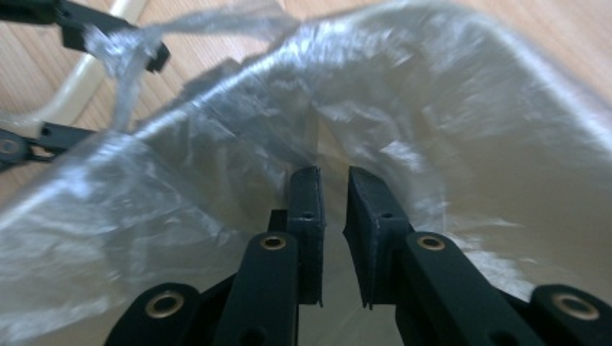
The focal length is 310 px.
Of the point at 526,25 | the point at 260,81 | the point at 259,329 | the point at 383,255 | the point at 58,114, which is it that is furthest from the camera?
the point at 526,25

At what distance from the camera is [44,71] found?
0.214 metres

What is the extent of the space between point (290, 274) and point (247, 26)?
0.211 metres

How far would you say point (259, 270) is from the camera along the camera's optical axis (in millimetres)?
62

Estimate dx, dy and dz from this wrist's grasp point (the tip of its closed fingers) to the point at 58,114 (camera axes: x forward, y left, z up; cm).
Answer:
(8.7, 16.7, 4.4)

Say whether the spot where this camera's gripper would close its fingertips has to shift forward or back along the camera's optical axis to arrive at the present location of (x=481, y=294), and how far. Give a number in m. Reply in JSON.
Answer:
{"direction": "back", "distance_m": 0.059}

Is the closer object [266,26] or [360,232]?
[360,232]

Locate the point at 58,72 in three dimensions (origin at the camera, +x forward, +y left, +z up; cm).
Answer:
(21.4, 17.0, 6.9)

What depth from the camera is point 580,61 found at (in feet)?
0.775

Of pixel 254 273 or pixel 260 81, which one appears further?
pixel 260 81

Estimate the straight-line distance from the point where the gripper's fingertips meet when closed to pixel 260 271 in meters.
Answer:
0.056

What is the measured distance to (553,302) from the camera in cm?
5.5

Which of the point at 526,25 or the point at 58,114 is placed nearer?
the point at 58,114

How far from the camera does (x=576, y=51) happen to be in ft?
0.781

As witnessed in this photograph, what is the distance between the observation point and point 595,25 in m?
0.243

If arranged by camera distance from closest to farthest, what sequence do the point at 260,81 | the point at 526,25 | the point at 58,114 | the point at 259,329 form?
1. the point at 259,329
2. the point at 260,81
3. the point at 58,114
4. the point at 526,25

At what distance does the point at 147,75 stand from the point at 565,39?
12.32 inches

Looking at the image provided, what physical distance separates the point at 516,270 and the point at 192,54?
0.854 ft

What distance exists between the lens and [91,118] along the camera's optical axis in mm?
209

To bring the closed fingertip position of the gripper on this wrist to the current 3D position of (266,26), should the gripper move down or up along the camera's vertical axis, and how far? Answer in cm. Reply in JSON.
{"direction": "up", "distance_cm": 11.3}

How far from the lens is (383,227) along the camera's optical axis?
7.5 cm

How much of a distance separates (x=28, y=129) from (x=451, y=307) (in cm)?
24.8

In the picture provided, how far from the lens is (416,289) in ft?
0.203

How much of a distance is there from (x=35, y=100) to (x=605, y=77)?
40.8cm

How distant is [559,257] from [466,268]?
19.1cm

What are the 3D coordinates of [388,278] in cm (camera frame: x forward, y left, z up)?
(7.7, -2.1, -2.6)

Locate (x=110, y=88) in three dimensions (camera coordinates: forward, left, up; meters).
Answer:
(0.214, 0.134, 0.058)
